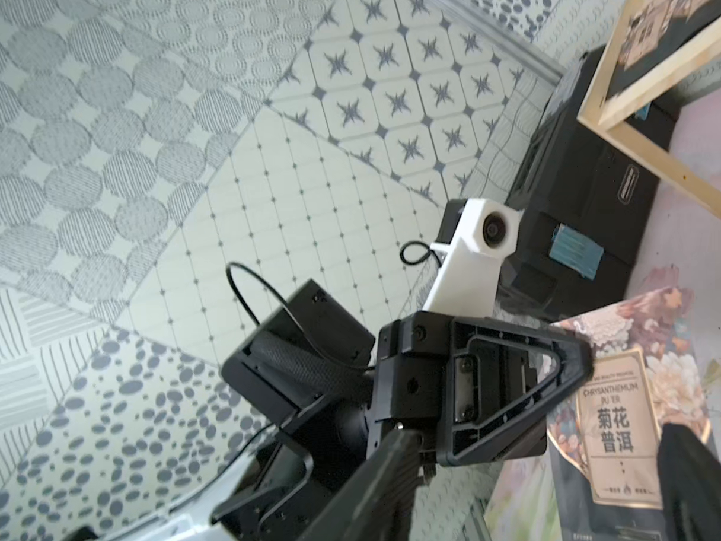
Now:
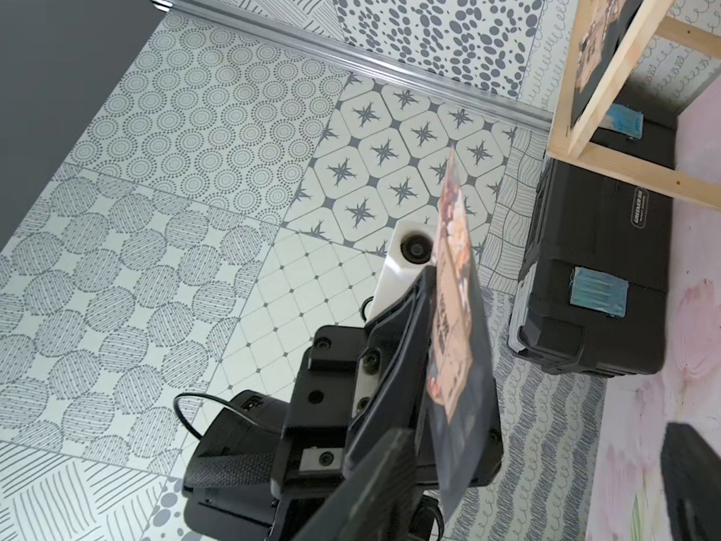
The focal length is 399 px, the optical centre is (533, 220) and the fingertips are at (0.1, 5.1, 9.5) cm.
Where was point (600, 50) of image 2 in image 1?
[657, 37]
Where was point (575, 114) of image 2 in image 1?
[614, 88]
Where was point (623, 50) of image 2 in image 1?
[691, 51]
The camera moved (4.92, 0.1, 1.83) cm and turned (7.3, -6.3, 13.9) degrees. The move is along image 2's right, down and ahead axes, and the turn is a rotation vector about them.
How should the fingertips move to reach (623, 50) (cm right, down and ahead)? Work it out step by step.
Same point in image 1: (691, 51)
Lens distortion: small
With the camera's turn undone = (691, 51) rotated by (-7.3, 6.3, -13.9) degrees = (694, 64)
Disparity in x = 694 - 623 = 71 px
Pixels from centre = 694 - 533 = 161 px
Depth = (focal length * move right - pixels from centre * move ahead) / disparity = (399 * 4.92 - 161 * 1.83) / 71 = (1963.08 - 294.63) / 71 = 1668.45 / 71 = 23.5 cm
Right of the camera ~ 5.3 cm
Down from the camera ~ -9.3 cm
Offset = (right, down, depth) - fingertips = (5.3, -9.3, 23.5) - (0.1, 5.1, 9.5) = (5.2, -14.4, 14.0) cm
Between the fingers? no
